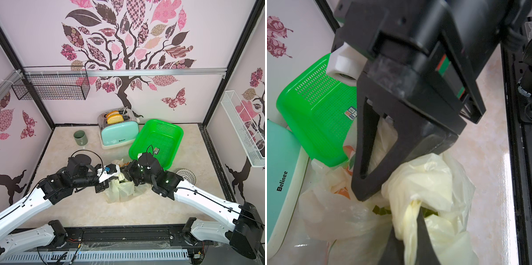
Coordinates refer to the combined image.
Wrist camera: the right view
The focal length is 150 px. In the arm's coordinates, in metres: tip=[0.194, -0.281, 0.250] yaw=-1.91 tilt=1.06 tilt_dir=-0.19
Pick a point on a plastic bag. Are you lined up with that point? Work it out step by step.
Plastic bag: at (434, 178)
Spot straight below the gripper: (406, 210)
Offset right in the image ≈ 0.020 m
Offset up in the image ≈ 0.013 m
Image right, in the arm's axes = (cos(yaw), sin(yaw)) = (cos(-1.91), sin(-1.91)) = (-0.333, -0.943)
Image up, in the arm's axes = (-sin(yaw), cos(yaw)) = (0.943, -0.333)
Move = offset right × image right + offset up × image up = 0.020 × (-0.333, -0.943) + 0.013 × (0.943, -0.333) = (0.006, -0.023) m
Goal = tip + move = (0.194, -0.281) + (0.006, -0.023) = (0.200, -0.304) m
Length of the move = √(0.006² + (-0.023)²) = 0.024 m
Lined up (within 0.02 m)? 0.024 ≥ 0.02, so no
